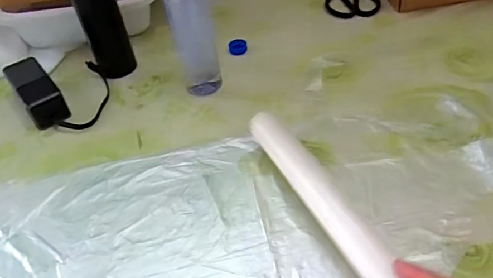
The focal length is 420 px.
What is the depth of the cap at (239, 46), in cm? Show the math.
Opposite edges: (228, 47), (247, 47)
Real size ≈ 3.4 cm
Apparent size = 247 - 228 = 19 px
Distance from the camera = focal length · real size / apparent size = 420 · 3.4 / 19 = 75.2 cm
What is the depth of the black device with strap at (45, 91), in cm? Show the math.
Opposite edges: (10, 85), (109, 85)
Real size ≈ 15.3 cm
Apparent size = 109 - 10 = 99 px
Distance from the camera = focal length · real size / apparent size = 420 · 15.3 / 99 = 64.9 cm
